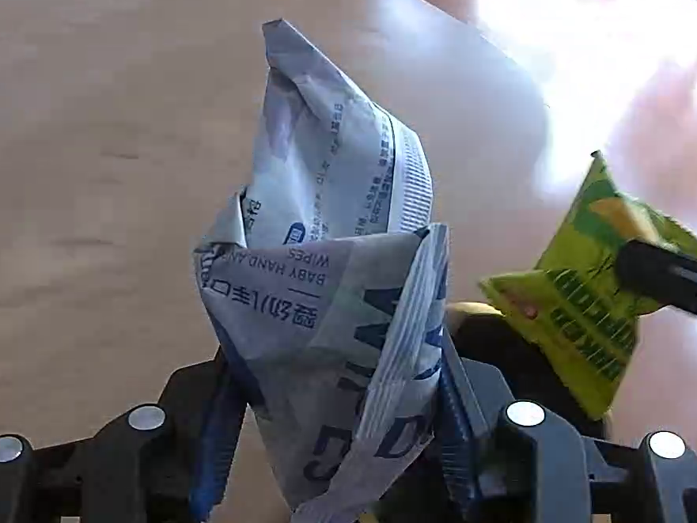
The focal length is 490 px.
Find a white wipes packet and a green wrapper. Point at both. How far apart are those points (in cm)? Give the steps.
White wipes packet: pixel (321, 270), depth ≈ 8.4 cm
Green wrapper: pixel (567, 306), depth ≈ 17.2 cm
Gap in the image plane ≈ 9.8 cm
Depth gap = 17.2 - 8.4 = 8.8 cm
Total distance = √(gap in the image plane² + depth gap²) = √(9.8² + 8.8²) = 13.2 cm
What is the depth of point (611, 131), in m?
1.12
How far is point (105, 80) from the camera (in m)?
0.27
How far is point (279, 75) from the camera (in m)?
0.11
